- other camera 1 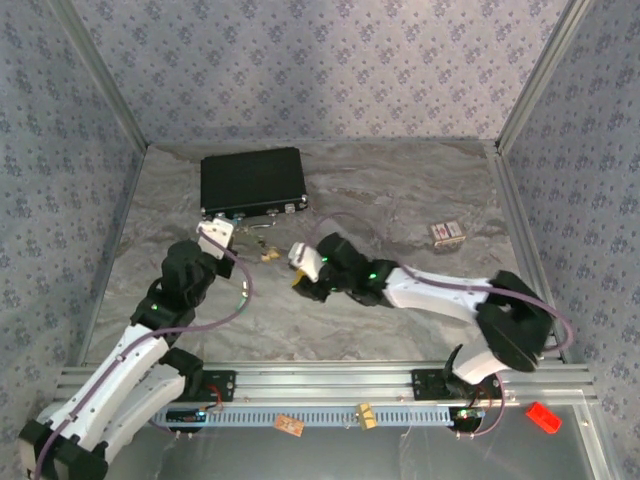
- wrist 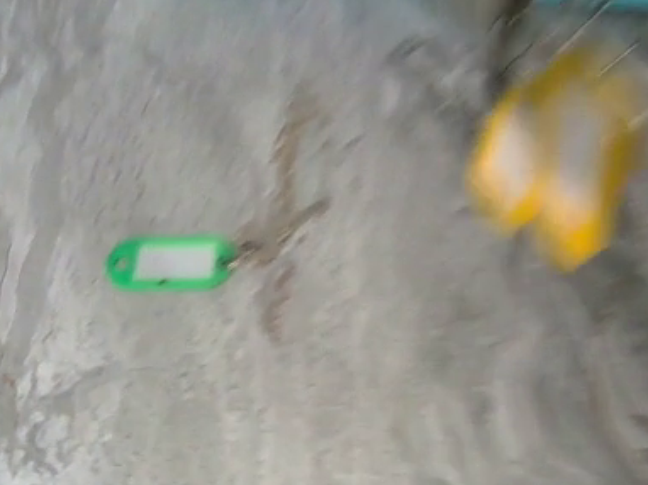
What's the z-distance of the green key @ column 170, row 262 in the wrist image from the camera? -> 25.2 cm.
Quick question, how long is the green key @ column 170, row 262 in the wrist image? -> 4.8 cm.
